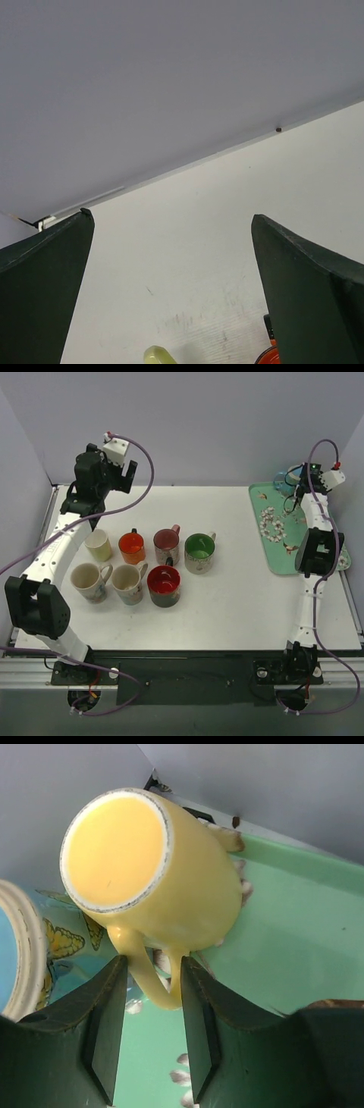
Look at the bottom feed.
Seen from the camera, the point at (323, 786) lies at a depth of 16.6 centimeters.
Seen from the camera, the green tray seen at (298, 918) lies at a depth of 19.5 centimeters.
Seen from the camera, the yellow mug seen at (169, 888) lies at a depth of 12.4 centimeters.
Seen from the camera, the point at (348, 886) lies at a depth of 18.5 centimeters.
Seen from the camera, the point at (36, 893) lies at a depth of 13.9 centimeters.
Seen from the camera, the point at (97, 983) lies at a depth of 10.1 centimeters.
